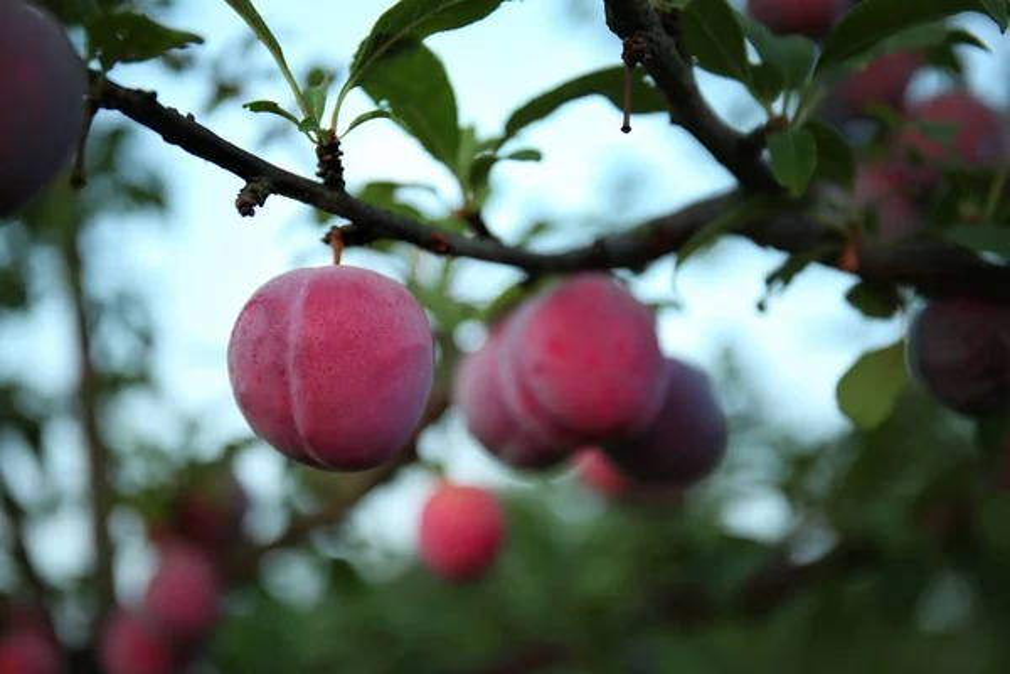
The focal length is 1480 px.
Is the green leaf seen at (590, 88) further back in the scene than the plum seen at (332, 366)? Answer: Yes
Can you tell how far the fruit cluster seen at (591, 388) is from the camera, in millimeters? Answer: Approximately 384 millimeters
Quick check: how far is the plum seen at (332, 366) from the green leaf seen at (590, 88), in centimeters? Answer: Approximately 9.9 centimeters
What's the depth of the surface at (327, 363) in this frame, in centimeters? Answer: Approximately 30.7 centimeters
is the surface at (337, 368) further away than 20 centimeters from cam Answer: Yes
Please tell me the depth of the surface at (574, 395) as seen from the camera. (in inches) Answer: Approximately 15.3 inches
